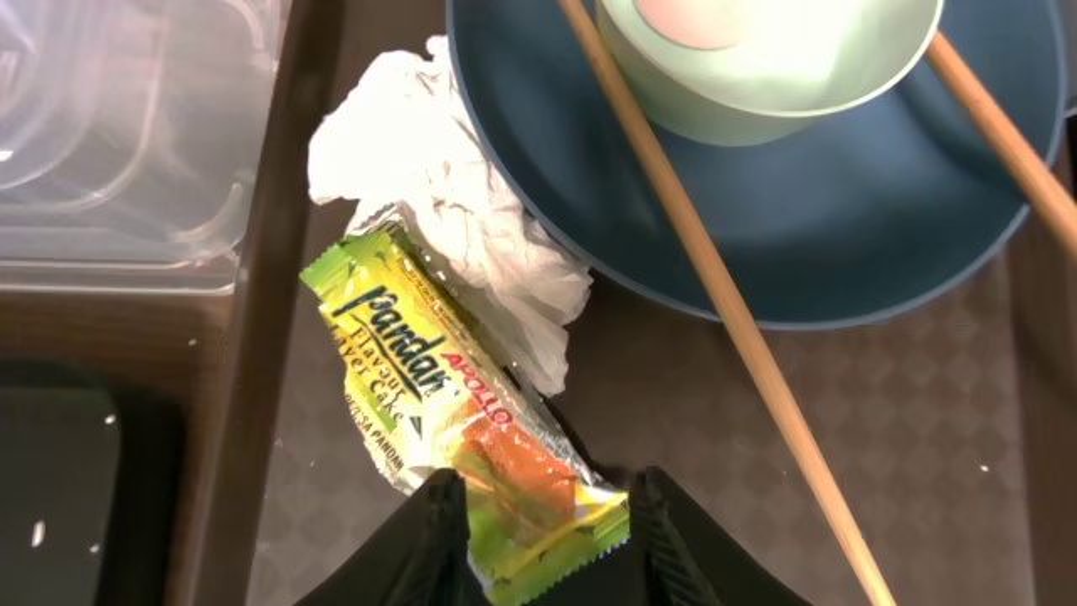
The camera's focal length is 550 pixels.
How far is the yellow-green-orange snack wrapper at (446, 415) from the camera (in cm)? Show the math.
Real size ≈ 12.8 cm
Edges: (317, 261), (575, 569)
Size in the image = √((575 − 317)² + (569 − 261)²) = 402 px
Distance from the camera = focal length × real size ÷ size in the image = 550 × 12.8 ÷ 402 = 17.5 cm
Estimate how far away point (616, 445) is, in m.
0.20
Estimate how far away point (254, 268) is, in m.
0.19
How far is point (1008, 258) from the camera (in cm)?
21.7
